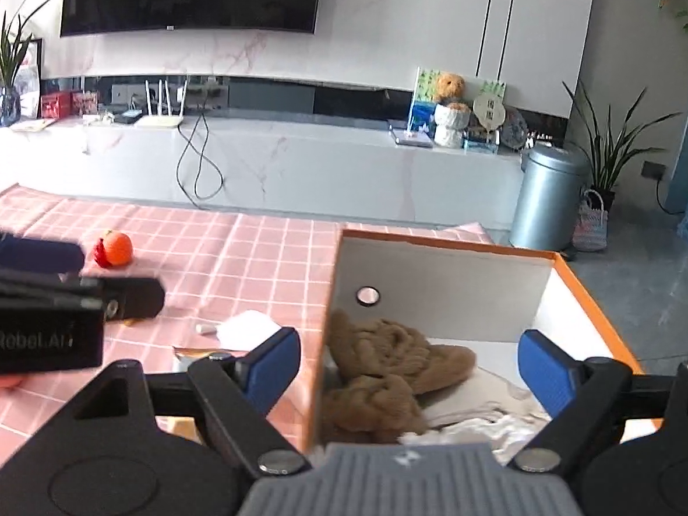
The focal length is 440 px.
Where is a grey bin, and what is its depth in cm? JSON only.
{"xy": [555, 179], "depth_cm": 151.1}
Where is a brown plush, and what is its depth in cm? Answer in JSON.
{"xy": [374, 348], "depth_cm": 33.8}
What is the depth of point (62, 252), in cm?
17.1
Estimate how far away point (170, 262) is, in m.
0.494
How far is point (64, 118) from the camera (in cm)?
150.6
